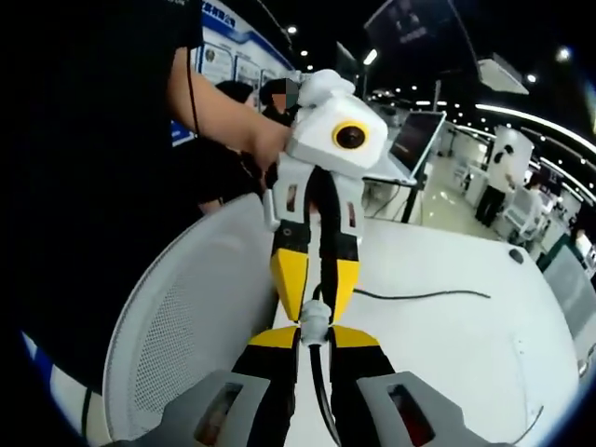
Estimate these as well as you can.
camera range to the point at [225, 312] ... 26 cm
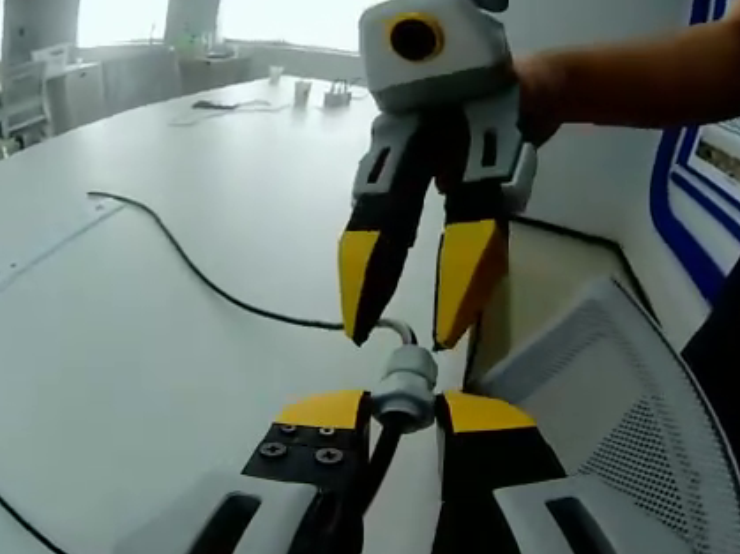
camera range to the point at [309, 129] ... 103 cm
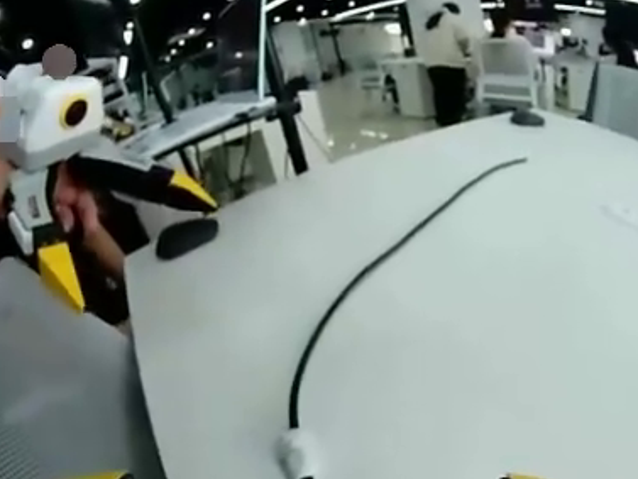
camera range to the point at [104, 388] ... 26 cm
